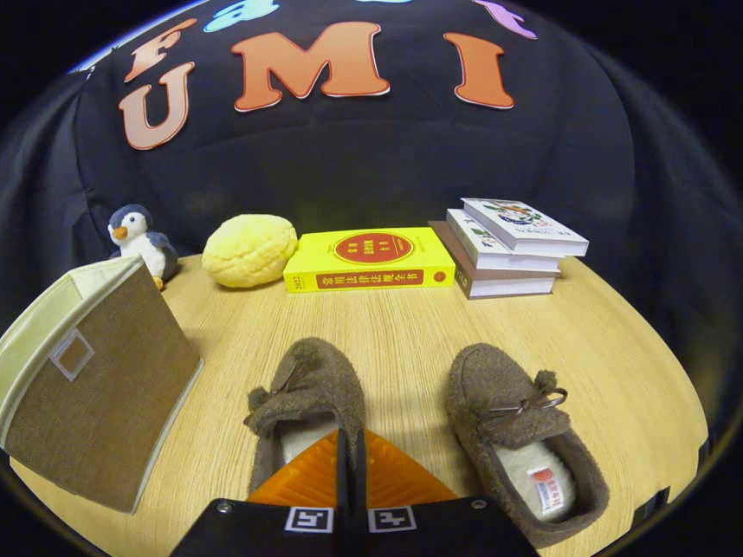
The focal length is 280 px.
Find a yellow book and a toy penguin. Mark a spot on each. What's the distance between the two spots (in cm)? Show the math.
Yellow book: at (369, 259), depth ≈ 42.1 cm
Toy penguin: at (139, 238), depth ≈ 42.9 cm
Offset across the image ≈ 45.5 cm
Depth offset = 42.9 - 42.1 = 0.8 cm
Straight-line distance = √(offset across the image² + depth offset²) = √(45.5² + 0.8²) = 45.5 cm
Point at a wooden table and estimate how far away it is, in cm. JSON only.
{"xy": [397, 340], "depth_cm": 32.9}
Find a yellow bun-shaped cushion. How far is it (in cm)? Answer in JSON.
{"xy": [249, 249], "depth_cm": 39.1}
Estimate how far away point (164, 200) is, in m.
0.62
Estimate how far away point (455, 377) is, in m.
0.21
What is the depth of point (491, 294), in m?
0.38
